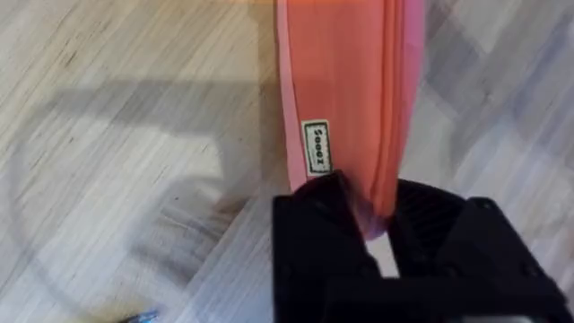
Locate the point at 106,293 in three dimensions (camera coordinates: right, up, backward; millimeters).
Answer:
(-121, -87, -221)

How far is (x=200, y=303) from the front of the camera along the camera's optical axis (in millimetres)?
237

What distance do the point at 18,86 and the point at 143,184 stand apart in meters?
0.093

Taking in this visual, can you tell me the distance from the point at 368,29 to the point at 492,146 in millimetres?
199

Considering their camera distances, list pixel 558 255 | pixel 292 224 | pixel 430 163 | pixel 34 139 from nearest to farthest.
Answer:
pixel 292 224 < pixel 34 139 < pixel 430 163 < pixel 558 255

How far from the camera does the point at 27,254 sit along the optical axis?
20.7 cm

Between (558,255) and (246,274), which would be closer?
(246,274)

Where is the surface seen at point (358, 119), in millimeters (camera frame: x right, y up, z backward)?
(40, 25, -179)

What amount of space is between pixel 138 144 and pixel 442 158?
0.244 m

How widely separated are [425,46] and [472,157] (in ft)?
0.351

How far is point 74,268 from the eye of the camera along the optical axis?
215mm

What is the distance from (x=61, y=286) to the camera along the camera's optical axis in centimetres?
21.3

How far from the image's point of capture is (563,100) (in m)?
0.316

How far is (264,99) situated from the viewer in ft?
0.788

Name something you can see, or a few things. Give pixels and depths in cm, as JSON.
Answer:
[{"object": "pink fabric", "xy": [345, 81], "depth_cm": 18.7}, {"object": "small white label", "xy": [315, 147], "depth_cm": 20.6}]

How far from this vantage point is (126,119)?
217 millimetres

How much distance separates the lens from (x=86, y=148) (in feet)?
0.696

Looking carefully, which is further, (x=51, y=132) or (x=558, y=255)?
(x=558, y=255)
